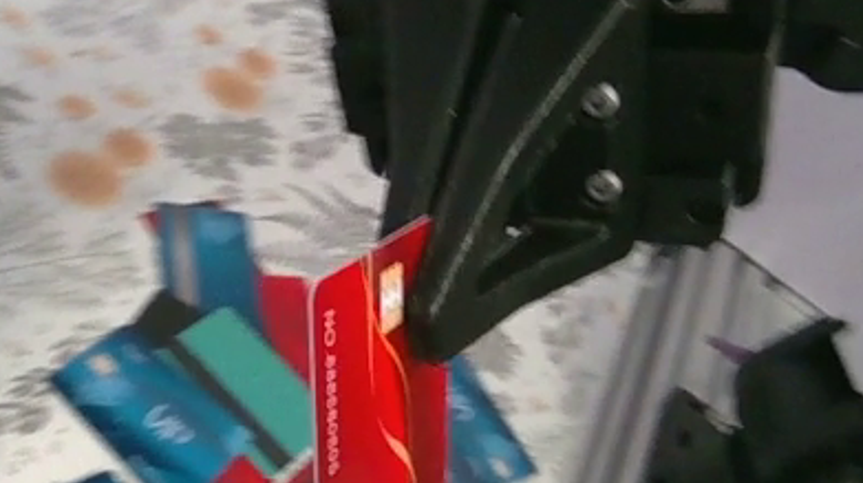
Compute the norm of the vector from the blue VIP card @ (148, 411) to the red card @ (376, 384). (Unit: mm)
311

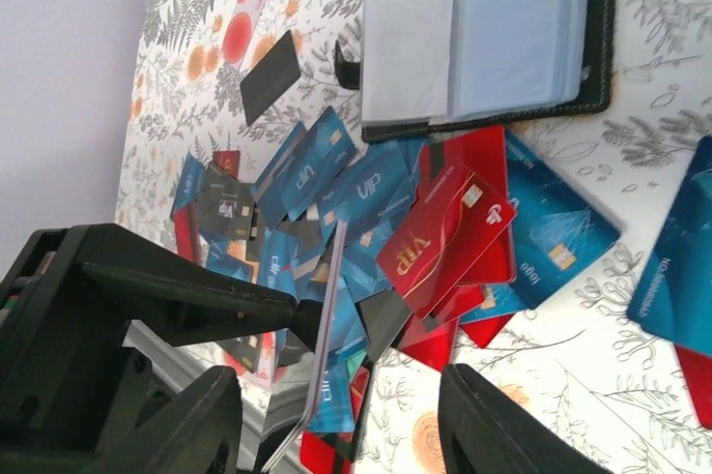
Compute the norm of the vector from the red card @ (455, 223) to the blue VIP card @ (323, 153). (Unit: mm)
137

